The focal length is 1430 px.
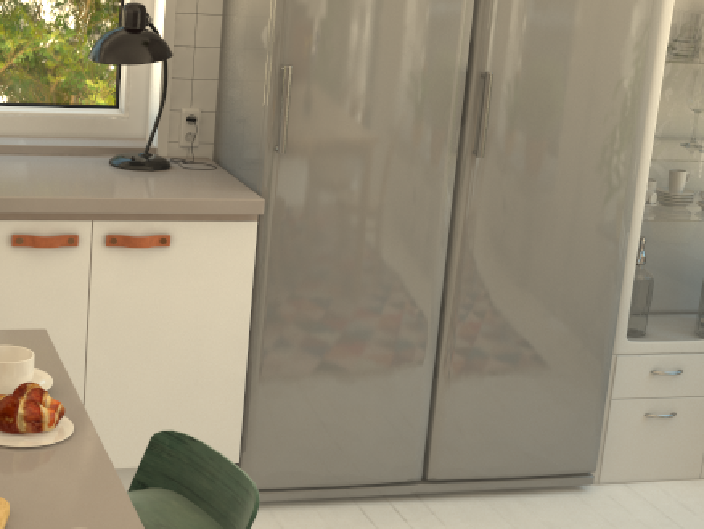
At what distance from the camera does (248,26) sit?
395 centimetres

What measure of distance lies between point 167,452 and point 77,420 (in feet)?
1.11

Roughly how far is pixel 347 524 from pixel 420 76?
4.18ft

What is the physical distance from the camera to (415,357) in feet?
13.6

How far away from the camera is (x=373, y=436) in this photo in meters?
4.15

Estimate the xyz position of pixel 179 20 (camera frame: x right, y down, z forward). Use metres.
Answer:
(-0.51, -0.72, 4.15)

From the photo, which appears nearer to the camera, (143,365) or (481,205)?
(143,365)

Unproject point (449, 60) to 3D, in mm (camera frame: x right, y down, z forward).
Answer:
(263, -558, 3927)

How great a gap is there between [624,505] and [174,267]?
1.61 m

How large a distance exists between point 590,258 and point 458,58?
744 millimetres

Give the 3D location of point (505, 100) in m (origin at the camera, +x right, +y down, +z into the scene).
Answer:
(0.42, -0.46, 4.01)

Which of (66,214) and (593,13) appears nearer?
(66,214)

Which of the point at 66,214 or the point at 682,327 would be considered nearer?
the point at 66,214

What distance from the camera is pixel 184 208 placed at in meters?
3.69

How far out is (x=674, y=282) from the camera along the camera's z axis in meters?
4.45

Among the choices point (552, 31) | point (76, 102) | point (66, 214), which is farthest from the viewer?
point (76, 102)

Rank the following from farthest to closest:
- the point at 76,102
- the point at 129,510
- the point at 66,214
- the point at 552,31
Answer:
the point at 76,102, the point at 552,31, the point at 66,214, the point at 129,510

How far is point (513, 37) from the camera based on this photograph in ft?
13.0

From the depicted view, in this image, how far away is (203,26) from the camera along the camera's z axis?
4185mm

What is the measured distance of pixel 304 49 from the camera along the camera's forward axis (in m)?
3.77

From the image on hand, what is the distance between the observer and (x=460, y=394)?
13.8ft

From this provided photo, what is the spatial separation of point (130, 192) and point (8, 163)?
46 cm

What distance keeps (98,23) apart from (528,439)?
5.89ft
